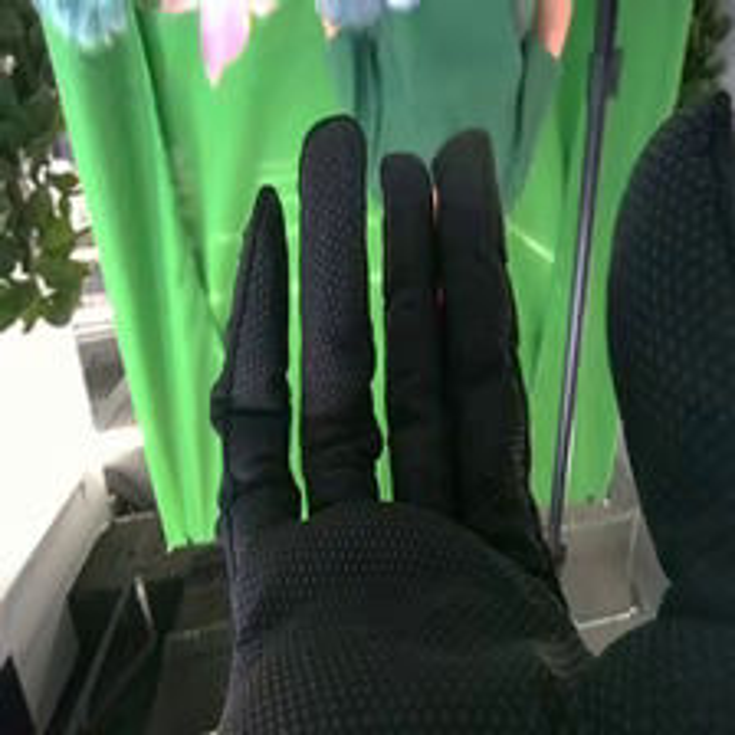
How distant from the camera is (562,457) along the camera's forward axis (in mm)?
536

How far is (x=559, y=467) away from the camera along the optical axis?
0.54 meters
